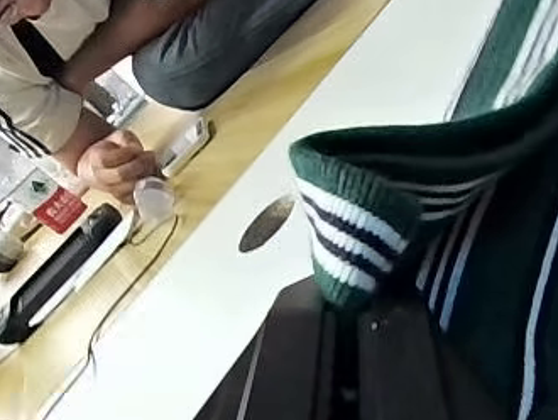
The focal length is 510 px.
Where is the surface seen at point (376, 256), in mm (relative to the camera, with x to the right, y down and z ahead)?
(14, 7, 72)

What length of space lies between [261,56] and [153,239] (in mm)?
483

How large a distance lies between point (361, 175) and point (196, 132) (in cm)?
74.4

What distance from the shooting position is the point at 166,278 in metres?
0.406

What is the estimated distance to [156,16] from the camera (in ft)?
2.924

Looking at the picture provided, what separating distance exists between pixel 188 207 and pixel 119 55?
505mm

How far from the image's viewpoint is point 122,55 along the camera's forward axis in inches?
36.94

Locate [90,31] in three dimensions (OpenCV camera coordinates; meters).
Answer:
(-0.288, -0.276, 0.896)

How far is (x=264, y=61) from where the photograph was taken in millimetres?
853

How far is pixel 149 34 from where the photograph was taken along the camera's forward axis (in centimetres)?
91.5

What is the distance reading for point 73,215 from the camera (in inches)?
33.06

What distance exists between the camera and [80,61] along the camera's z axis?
92.5cm

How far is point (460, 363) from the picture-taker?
2.28 inches

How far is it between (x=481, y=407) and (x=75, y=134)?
993mm

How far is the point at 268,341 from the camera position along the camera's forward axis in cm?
6.9

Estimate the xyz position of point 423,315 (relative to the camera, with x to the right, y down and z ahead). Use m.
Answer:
(0.020, 0.015, 0.068)
